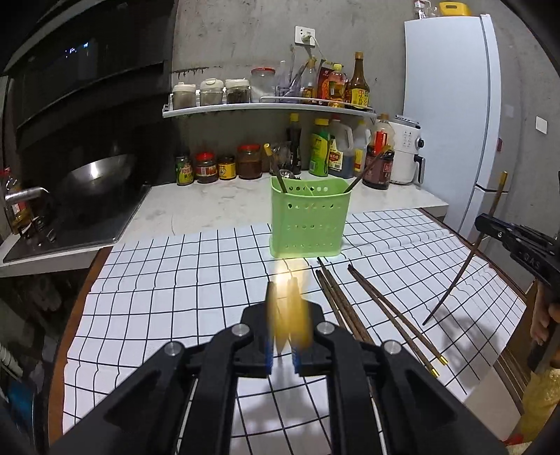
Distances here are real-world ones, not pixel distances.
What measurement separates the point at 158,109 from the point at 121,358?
77.2 cm

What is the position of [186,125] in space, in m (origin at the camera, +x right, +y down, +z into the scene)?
(-0.353, -0.417, 0.684)

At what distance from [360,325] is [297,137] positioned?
2.407 ft

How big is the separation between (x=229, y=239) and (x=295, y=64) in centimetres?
73.9

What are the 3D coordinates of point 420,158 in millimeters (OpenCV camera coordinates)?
(609, -334, 747)

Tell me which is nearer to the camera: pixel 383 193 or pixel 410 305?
pixel 410 305

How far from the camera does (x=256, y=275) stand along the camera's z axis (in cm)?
35.9

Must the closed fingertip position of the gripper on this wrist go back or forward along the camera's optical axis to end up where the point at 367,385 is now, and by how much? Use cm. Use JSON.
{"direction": "back", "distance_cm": 8.5}

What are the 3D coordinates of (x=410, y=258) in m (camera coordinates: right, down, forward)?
(0.285, 0.049, 0.406)

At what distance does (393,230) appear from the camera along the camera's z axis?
49.9cm

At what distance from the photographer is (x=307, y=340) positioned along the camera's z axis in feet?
0.229

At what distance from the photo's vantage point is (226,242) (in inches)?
17.63

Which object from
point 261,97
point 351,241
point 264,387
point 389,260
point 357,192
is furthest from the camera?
point 357,192

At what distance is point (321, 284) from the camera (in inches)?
13.66

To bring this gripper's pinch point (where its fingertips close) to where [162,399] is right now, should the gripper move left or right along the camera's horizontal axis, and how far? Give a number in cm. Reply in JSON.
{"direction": "left", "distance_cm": 3.1}

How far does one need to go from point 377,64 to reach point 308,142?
561 mm

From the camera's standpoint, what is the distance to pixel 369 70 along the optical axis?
719 millimetres

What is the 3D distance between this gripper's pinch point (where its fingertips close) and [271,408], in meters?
0.160

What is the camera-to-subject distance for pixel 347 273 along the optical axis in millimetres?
373

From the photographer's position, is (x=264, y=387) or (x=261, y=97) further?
(x=261, y=97)

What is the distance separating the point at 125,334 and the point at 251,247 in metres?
0.291

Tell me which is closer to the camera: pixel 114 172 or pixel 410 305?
pixel 410 305

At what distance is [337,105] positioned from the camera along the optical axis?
2.279 ft

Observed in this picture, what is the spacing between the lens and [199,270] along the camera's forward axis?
36.0cm

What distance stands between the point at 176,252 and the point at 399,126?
35.27 inches

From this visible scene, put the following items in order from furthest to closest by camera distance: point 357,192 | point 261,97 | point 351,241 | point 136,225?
point 357,192 > point 261,97 > point 136,225 > point 351,241

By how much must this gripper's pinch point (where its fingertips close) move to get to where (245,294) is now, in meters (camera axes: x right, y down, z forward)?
(-0.054, 0.056, 0.195)
